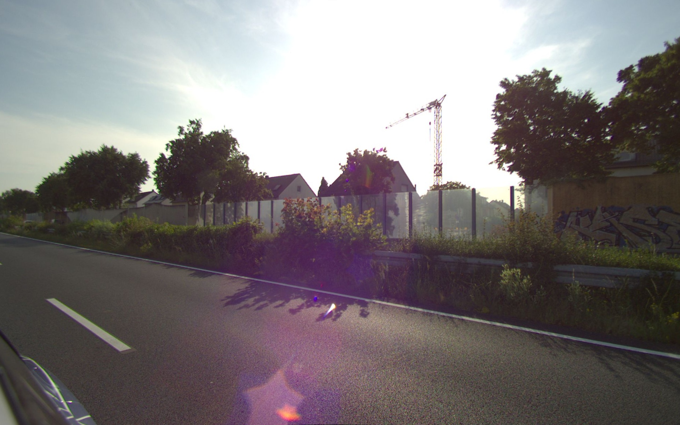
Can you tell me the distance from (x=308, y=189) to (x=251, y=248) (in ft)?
187

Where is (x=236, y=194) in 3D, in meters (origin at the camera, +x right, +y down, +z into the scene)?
(-12.17, -1.94, 43.55)

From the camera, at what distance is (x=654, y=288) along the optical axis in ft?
15.9

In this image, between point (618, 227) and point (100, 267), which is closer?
point (100, 267)

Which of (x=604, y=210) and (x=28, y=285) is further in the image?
(x=604, y=210)

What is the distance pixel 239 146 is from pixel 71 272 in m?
40.4

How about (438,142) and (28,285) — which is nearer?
(28,285)

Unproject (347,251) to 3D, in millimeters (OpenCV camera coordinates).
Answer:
(310, 923, 8295)

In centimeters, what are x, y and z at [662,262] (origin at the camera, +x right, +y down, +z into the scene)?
(449, 68, 484)

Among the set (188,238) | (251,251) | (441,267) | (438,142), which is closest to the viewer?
(441,267)

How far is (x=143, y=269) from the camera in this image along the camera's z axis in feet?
34.6

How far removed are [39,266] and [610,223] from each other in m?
21.5

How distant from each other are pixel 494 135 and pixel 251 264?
15.1 metres

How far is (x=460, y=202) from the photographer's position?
74.3 metres

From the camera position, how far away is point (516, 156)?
1892 centimetres

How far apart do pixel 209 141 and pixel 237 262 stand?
1586 inches

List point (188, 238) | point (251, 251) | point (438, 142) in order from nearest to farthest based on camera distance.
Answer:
point (251, 251) → point (188, 238) → point (438, 142)

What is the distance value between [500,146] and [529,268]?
17.1 metres

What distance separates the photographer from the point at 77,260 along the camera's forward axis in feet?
42.5

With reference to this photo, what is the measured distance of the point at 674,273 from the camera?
4.73 meters

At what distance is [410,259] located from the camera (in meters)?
7.32

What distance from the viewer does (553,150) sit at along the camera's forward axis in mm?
17875

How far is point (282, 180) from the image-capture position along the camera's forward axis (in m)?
67.6
